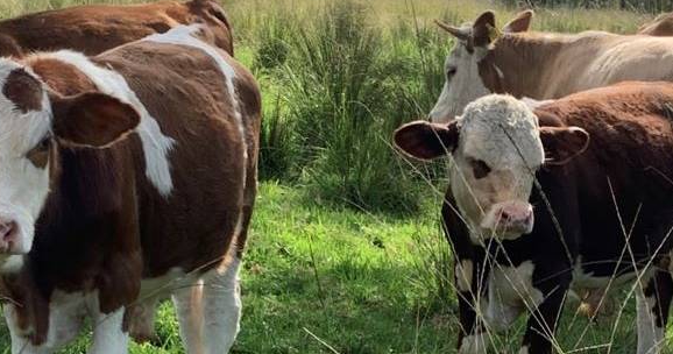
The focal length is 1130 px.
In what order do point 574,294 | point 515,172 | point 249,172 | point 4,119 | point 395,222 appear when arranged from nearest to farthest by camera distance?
point 4,119
point 515,172
point 249,172
point 574,294
point 395,222

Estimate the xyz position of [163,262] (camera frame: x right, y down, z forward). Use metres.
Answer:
(-0.68, 0.34, 4.45)

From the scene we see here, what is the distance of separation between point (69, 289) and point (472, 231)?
1.73 metres

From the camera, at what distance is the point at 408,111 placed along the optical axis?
9391mm

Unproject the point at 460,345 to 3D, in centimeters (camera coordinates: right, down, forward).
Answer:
(55, 75, 500)

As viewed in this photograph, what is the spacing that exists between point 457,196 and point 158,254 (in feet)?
4.29

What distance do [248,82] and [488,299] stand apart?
5.33 feet

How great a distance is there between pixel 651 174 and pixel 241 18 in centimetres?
1146

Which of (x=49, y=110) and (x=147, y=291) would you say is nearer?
(x=49, y=110)

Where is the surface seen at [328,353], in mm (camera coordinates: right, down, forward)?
(-39, 906, 5777)

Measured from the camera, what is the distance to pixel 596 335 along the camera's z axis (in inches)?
248

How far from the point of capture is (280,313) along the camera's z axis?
6.31m

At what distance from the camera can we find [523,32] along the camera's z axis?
9811mm

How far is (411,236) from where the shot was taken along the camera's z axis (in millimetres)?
7567

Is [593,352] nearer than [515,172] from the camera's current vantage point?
No

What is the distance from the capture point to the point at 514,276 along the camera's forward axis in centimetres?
482

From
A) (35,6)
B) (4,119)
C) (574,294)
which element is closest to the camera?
(4,119)

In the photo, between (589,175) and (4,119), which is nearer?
(4,119)

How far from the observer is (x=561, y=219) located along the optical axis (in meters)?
4.82

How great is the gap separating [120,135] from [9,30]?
13.0 ft

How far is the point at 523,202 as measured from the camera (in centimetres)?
452

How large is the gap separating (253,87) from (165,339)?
56.5 inches

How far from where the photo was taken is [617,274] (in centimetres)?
518
